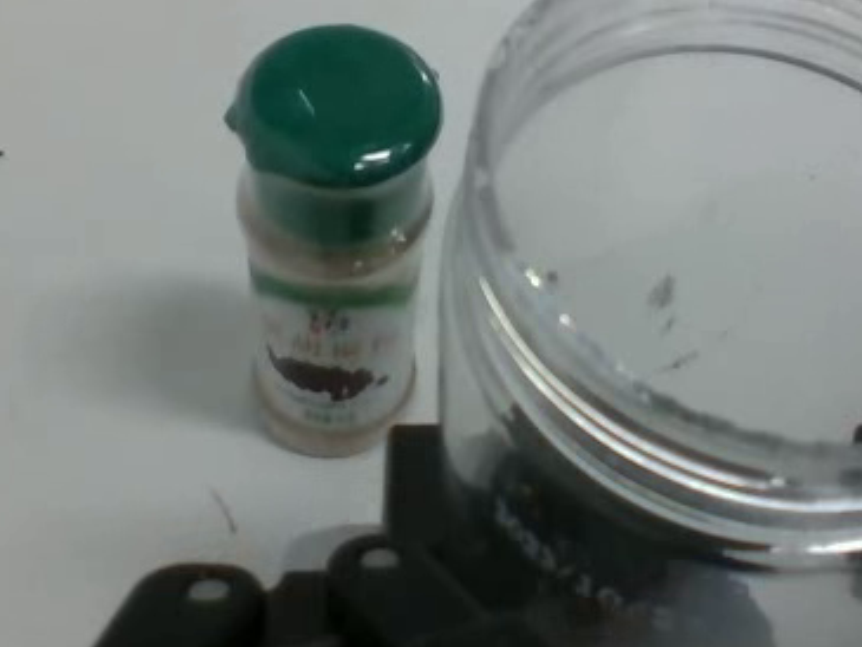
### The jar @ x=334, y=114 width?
The jar @ x=334, y=114: about 33 mm.

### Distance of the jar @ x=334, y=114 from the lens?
That's 248 mm.

